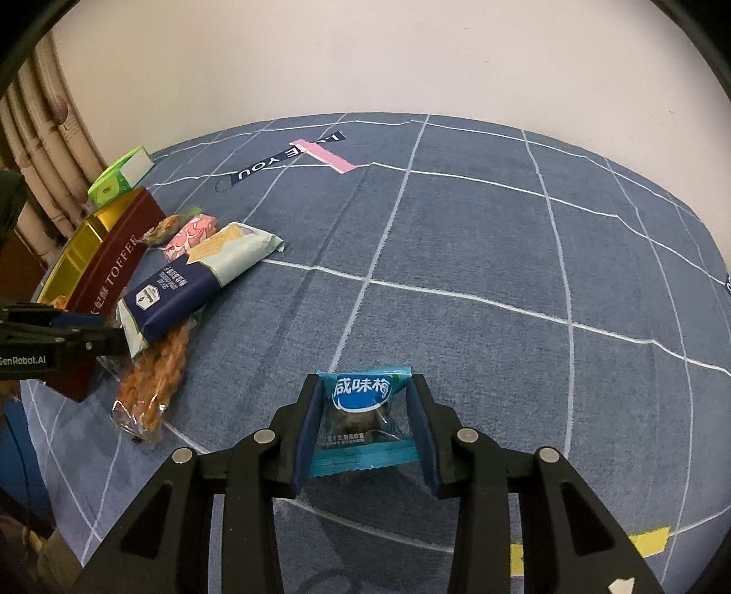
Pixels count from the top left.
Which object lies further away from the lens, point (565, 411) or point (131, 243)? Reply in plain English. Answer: Probably point (131, 243).
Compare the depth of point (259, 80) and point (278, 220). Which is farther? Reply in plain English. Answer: Point (259, 80).
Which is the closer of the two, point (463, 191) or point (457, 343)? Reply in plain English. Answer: Point (457, 343) is closest.
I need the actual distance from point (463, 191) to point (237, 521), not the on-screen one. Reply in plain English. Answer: Best guess: 23.6 centimetres.
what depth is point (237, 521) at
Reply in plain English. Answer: The depth is 4.3 centimetres.
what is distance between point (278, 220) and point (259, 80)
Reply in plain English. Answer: That's roughly 33.4 centimetres.
